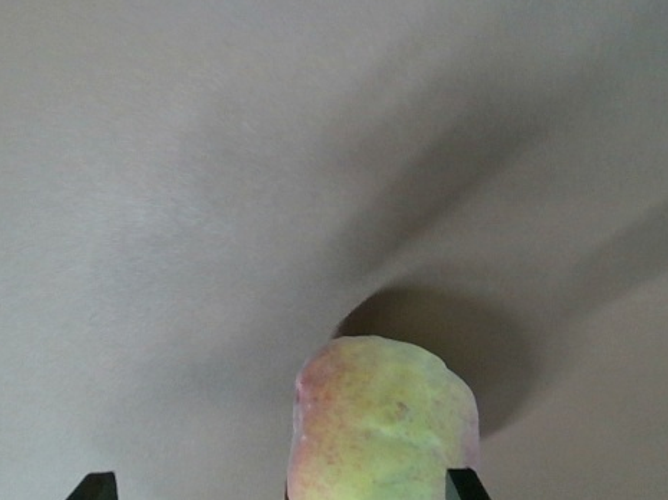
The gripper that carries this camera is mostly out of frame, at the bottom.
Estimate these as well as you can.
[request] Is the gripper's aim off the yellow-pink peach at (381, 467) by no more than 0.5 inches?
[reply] No.
